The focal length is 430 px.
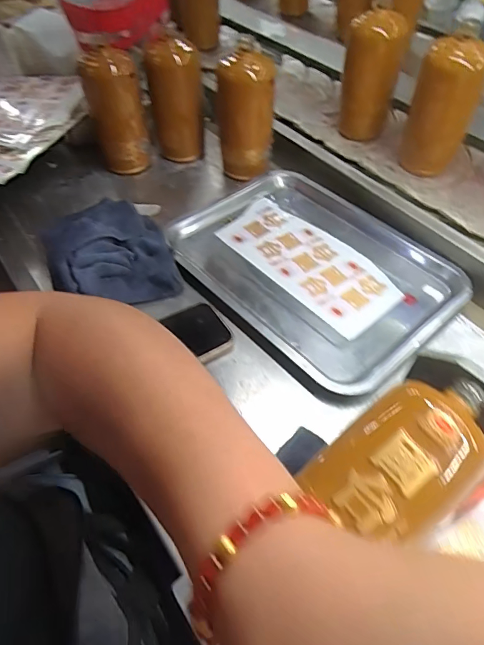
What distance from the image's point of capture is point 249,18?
3.477ft

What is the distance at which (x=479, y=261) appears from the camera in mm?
536

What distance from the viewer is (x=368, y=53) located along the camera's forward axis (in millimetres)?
664

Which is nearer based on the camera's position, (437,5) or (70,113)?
(70,113)

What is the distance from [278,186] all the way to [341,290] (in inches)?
9.13

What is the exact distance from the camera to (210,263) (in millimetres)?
593

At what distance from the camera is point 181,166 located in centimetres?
74.1

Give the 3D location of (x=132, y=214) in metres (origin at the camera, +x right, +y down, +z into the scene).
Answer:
(-0.148, -0.147, 0.589)

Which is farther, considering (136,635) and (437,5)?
(437,5)

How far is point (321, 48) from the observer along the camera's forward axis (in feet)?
3.432

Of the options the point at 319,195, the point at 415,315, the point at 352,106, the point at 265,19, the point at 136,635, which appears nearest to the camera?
the point at 136,635

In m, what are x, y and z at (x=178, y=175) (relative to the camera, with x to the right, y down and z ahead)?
(-0.103, -0.240, 0.710)

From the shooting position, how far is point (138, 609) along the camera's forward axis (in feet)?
1.144

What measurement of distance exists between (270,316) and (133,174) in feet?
1.218

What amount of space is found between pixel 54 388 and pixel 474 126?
0.773m

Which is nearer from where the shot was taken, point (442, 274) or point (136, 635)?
point (136, 635)

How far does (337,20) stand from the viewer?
1.127 meters

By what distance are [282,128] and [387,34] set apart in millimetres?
197

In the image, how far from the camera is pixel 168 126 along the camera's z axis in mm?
819

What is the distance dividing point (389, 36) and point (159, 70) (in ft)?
1.118

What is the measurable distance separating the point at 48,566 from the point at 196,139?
80.2 cm

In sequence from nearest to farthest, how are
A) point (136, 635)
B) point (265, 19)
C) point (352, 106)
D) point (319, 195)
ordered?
1. point (136, 635)
2. point (319, 195)
3. point (352, 106)
4. point (265, 19)

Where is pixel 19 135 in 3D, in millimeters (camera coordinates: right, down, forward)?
(-329, -278, 648)
